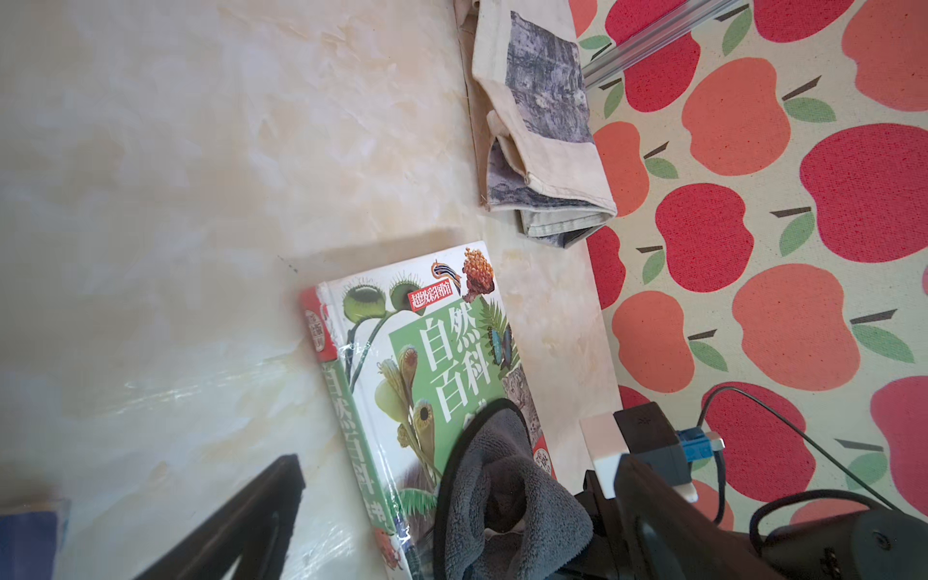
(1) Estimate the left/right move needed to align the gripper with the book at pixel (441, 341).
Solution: 1.3 centimetres to the left.
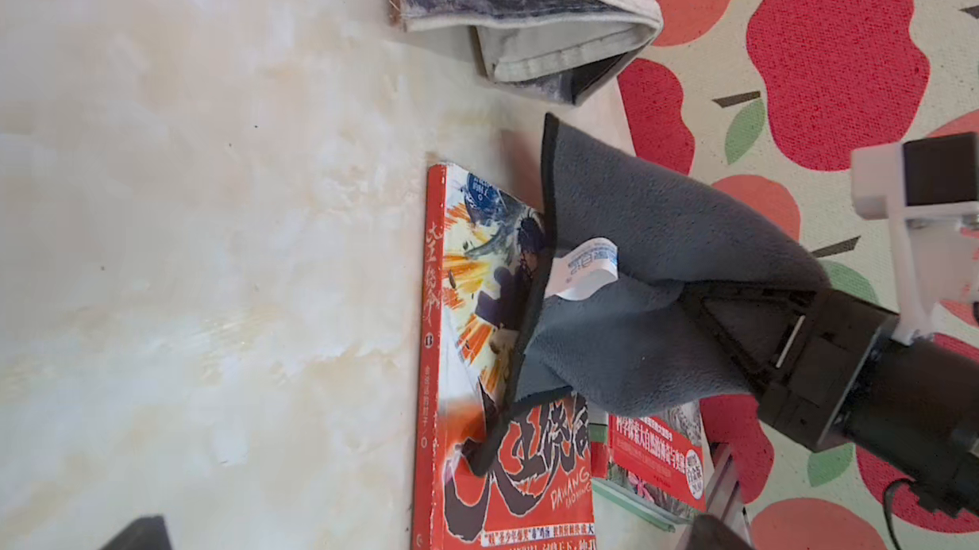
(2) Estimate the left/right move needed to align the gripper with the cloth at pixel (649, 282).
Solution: 13.7 centimetres to the right.
